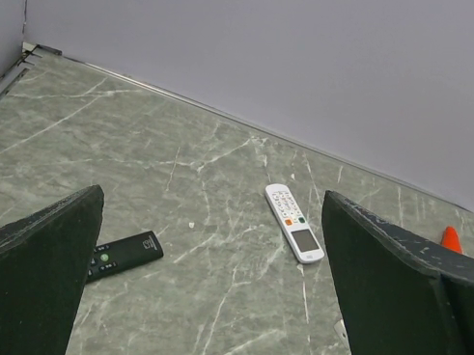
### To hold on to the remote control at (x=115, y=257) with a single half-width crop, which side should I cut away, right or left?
right

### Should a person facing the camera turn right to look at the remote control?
yes

